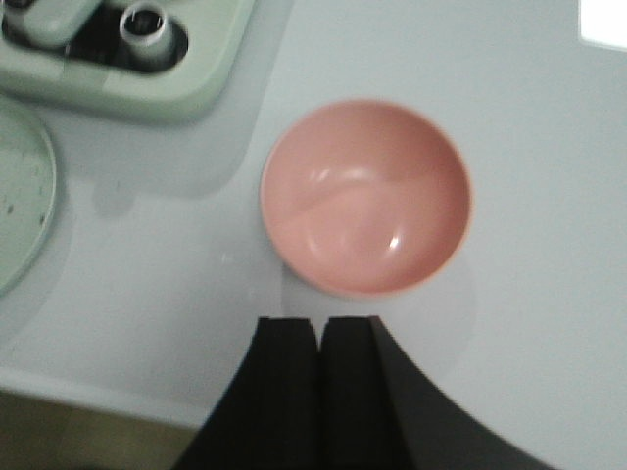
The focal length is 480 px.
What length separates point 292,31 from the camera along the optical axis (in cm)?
43.2

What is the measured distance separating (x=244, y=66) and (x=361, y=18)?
11.7cm

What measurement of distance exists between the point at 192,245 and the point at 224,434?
0.948ft

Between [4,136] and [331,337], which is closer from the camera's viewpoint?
[331,337]

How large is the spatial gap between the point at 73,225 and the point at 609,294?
0.39m

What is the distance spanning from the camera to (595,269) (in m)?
0.35

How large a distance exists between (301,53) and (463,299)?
0.25 m

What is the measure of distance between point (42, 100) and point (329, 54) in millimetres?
240

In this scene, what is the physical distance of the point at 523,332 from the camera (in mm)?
330

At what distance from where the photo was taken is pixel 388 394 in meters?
0.08

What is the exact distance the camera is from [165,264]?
0.34 metres

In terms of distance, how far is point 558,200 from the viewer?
1.216 feet

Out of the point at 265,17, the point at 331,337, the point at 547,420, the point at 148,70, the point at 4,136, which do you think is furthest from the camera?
the point at 265,17

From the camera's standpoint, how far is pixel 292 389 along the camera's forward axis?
8.4 cm

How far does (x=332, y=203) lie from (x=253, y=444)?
0.29m

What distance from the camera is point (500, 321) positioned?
0.33 meters

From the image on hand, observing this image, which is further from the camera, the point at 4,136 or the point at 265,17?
the point at 265,17

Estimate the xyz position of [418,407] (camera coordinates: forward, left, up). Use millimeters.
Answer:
(77, -16, -29)

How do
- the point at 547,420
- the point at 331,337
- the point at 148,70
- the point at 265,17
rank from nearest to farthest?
the point at 331,337, the point at 547,420, the point at 148,70, the point at 265,17

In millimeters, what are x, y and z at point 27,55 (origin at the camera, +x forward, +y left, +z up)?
(335, 201, 117)

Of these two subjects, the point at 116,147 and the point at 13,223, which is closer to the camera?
the point at 13,223

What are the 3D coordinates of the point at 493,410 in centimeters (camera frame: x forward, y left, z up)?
(30.9, -11.2, -11.9)

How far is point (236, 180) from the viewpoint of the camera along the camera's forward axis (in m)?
0.37
